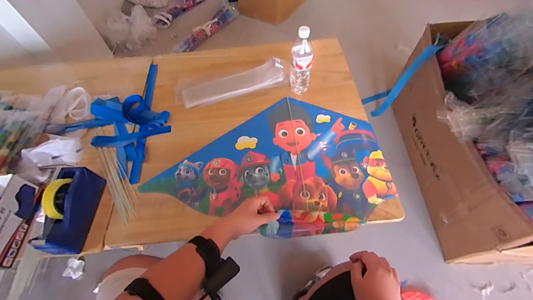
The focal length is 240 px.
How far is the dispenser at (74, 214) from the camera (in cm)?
61.7
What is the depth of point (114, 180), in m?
0.74
